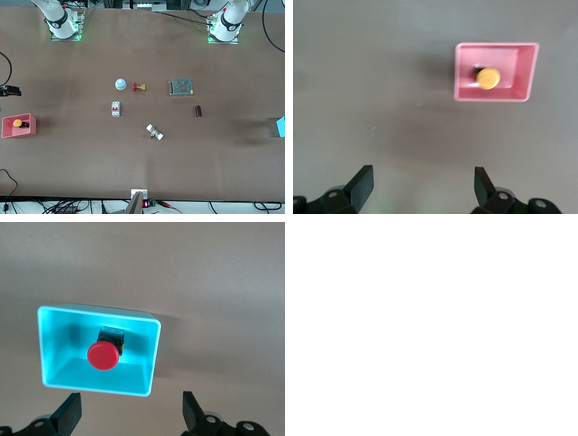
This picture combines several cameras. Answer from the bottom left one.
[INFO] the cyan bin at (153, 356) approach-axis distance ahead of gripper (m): 0.055
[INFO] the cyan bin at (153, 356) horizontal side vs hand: right
